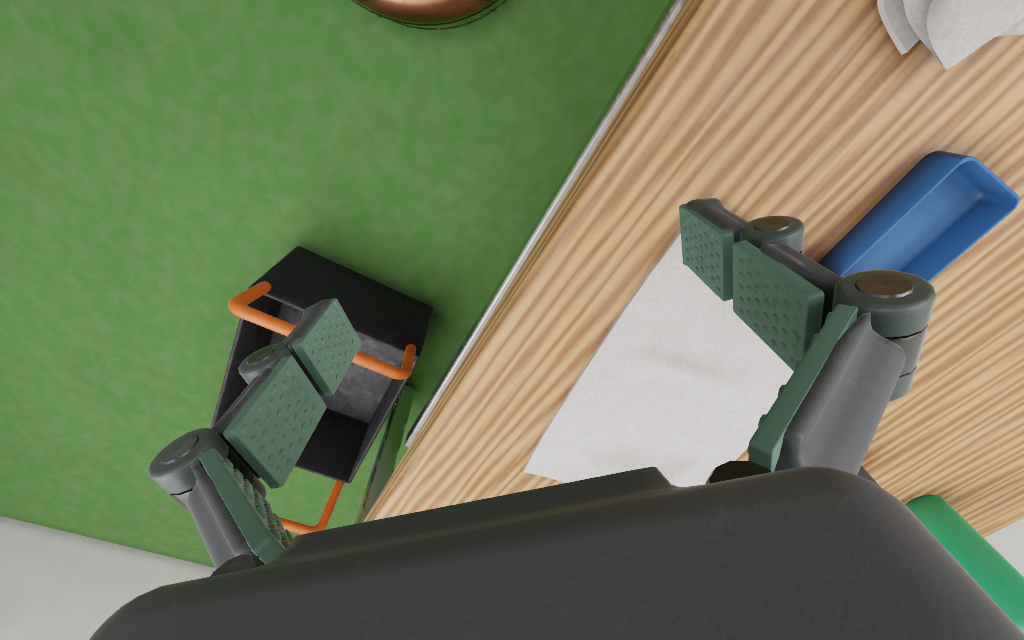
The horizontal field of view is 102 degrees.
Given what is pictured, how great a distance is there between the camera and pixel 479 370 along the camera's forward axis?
1.576 ft

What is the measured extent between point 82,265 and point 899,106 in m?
1.763

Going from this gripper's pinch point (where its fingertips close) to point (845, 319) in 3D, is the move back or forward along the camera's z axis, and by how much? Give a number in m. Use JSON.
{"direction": "back", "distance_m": 0.087}

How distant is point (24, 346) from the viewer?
4.371 ft

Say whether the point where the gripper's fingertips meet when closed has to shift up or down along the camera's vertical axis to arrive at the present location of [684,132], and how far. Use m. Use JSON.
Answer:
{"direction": "up", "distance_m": 0.142}

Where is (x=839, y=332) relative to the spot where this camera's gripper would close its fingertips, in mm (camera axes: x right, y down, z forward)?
(65, 19, -89)

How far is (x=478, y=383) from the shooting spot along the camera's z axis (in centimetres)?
49.0

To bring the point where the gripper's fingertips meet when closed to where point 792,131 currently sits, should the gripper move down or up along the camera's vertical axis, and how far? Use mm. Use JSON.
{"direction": "up", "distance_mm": 143}

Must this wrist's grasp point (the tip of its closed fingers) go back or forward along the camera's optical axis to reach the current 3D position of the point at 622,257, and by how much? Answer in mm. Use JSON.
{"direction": "forward", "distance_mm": 241}

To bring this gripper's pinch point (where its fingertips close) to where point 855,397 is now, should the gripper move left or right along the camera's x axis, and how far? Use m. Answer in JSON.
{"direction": "right", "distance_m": 0.063}

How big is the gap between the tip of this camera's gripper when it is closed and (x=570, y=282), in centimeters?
26.3

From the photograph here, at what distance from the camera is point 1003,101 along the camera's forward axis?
13.57 inches

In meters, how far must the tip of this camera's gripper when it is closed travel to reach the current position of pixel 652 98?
0.264

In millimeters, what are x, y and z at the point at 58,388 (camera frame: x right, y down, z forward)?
(-1541, 233, 1422)

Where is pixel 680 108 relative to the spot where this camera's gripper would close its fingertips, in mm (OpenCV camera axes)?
(140, -158, 174)

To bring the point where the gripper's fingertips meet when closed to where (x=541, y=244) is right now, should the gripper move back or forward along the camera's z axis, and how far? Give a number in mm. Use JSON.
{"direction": "forward", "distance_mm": 259}

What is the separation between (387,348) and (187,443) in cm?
127.8

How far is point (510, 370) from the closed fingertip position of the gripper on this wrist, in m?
0.320

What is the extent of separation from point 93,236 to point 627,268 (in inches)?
58.03

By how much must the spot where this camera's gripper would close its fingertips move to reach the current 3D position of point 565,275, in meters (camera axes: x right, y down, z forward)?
(0.056, -0.028, 0.250)
